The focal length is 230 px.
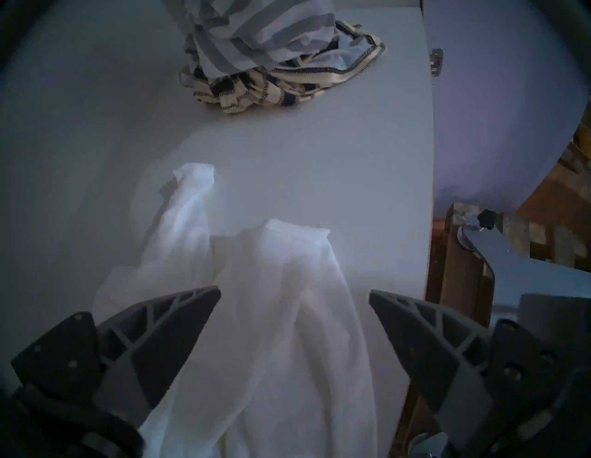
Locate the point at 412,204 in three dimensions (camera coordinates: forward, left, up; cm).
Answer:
(16.4, -8.9, 1.7)

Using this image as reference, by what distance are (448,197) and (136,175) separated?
3.191ft

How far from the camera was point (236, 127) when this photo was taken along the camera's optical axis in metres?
0.272

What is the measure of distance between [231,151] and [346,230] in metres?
0.167

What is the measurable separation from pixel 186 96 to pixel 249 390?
437mm

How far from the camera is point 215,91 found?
25.0 cm

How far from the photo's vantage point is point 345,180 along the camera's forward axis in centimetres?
19.1

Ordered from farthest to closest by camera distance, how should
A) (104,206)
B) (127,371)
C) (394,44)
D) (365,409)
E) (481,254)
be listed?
(481,254) → (104,206) → (394,44) → (365,409) → (127,371)

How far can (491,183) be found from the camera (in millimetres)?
671

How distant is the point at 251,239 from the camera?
0.178 m

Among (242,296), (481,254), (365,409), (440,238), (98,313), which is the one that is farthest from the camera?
(440,238)

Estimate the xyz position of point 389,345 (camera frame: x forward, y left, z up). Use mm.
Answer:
(132, -59, -73)

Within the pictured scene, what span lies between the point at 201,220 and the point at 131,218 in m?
0.123

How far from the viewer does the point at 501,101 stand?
427mm

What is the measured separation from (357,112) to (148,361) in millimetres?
250

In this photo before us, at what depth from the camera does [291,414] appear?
0.407 ft

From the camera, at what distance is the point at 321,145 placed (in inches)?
8.48

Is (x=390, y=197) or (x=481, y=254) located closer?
(x=390, y=197)

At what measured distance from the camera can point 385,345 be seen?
0.434 feet

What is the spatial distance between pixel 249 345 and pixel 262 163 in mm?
168

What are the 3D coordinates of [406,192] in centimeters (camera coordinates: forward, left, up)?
(16.9, -8.7, 2.7)

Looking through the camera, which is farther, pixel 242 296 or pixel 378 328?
pixel 242 296

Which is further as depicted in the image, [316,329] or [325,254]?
[325,254]
